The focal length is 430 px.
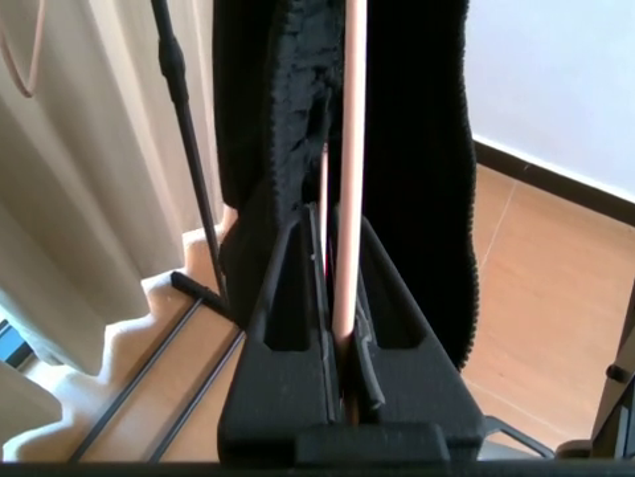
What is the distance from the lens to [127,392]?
1.108 metres

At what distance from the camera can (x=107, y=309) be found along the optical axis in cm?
111.2

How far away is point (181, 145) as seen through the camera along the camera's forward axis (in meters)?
1.086

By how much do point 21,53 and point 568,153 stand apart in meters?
1.558

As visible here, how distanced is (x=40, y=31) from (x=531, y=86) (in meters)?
1.369

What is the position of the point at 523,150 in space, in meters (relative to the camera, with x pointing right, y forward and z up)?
(0.729, 1.575, 0.313)

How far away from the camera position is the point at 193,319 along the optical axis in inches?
49.08

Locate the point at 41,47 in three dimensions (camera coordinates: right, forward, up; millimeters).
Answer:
(-428, 640, 297)

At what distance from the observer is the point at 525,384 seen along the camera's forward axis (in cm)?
119.1

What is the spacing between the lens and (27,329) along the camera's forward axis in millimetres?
864

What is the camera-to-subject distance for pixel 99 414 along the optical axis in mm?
1076

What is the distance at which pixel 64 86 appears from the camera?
70.6cm

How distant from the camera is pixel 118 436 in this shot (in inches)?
41.33

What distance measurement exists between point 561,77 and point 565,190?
41.4cm

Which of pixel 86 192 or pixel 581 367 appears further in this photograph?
pixel 581 367

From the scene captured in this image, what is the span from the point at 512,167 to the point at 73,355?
1538mm

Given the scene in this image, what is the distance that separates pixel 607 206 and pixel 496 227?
0.393 meters

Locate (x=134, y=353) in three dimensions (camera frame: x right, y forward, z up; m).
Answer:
(-0.516, 1.180, -0.322)

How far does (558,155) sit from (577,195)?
164mm

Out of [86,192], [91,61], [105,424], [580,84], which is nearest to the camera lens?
[91,61]

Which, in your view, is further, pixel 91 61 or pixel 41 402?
pixel 41 402

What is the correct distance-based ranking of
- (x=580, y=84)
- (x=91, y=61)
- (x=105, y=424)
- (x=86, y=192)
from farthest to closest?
(x=580, y=84) > (x=105, y=424) > (x=86, y=192) > (x=91, y=61)
